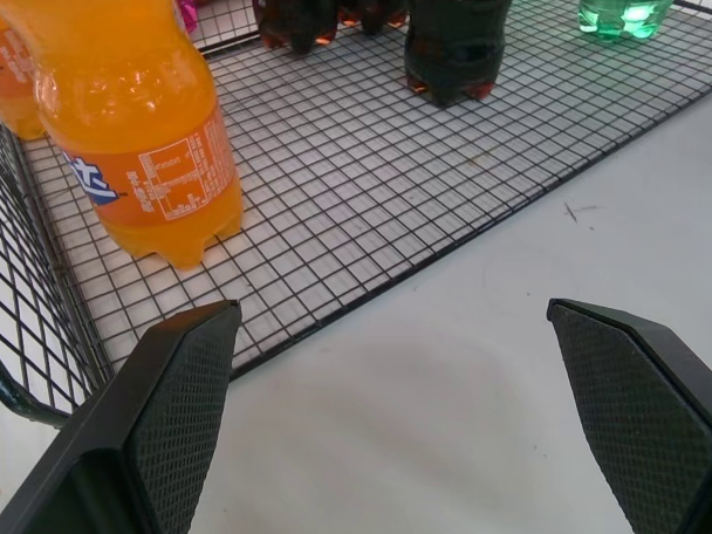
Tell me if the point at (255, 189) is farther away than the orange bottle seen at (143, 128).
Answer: yes
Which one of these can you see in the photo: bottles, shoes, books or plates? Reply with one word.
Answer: Bottles
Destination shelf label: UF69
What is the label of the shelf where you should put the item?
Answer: The item should go to the shelf labelled UF69.
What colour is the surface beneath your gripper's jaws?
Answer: White or pale grey
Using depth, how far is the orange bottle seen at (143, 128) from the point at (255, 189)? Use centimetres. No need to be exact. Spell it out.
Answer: nine centimetres
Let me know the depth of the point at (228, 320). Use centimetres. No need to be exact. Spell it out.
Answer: ten centimetres
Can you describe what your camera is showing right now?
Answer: Several bottles of orange, dark and green drinks stand on a black wire grid over a pale surface, with two dark gripper jaws in the foreground.
